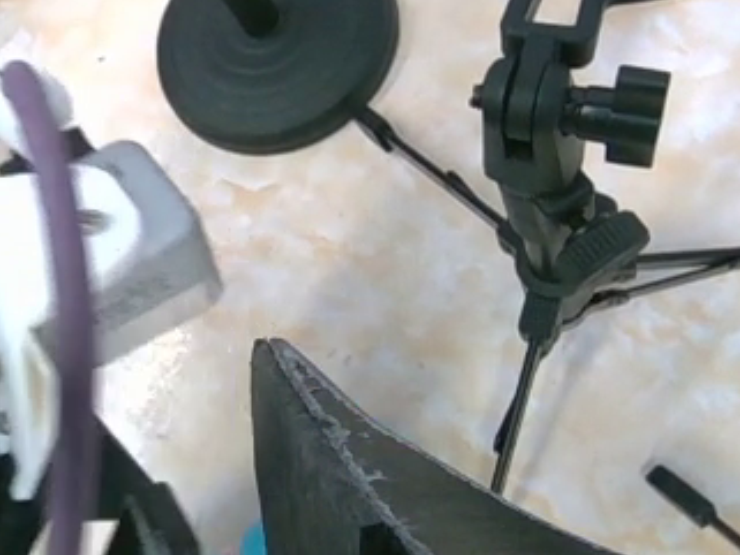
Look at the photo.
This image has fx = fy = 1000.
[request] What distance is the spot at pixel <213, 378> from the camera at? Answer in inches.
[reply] Somewhere near 16.3 inches.
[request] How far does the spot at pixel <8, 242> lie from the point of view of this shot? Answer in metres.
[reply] Looks like 0.196 metres.
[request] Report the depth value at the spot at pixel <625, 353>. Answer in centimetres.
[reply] About 38.5 centimetres.
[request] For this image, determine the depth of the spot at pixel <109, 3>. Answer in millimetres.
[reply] The depth is 479 millimetres.
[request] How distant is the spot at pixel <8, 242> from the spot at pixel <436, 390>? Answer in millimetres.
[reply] About 227 millimetres apart.
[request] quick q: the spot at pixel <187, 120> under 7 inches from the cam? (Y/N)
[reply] N.
